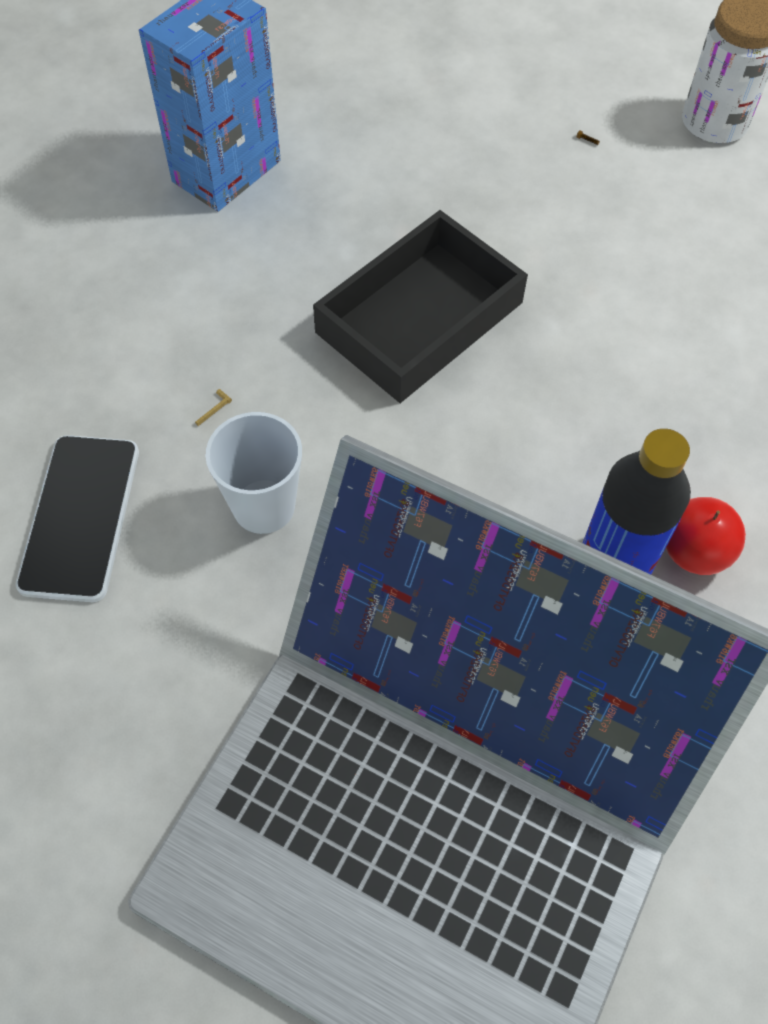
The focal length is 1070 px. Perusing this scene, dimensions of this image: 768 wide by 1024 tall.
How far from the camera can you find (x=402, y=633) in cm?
73.5

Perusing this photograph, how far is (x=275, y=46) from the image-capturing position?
3.689 feet

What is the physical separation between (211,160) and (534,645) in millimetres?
542

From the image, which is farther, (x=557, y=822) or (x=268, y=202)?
(x=268, y=202)

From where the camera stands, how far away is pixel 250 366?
3.038 ft

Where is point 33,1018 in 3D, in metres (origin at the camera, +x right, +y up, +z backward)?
(-0.223, -0.322, -0.680)

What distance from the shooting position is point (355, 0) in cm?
116.2

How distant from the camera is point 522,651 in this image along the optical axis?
0.702 m

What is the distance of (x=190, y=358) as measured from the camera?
3.049ft

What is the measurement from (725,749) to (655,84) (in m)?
0.733

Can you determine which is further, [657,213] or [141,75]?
[141,75]

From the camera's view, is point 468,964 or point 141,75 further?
point 141,75

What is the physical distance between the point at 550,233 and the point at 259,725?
538 mm

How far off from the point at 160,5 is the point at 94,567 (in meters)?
0.677

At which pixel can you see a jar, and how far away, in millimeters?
(729, 72), 985 millimeters

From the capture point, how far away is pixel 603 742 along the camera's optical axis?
0.705m

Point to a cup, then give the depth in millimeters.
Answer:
[256,466], 851 millimeters

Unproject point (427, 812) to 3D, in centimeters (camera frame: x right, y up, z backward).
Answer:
(3.0, -20.6, -73.2)

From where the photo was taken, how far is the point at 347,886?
70.9 cm
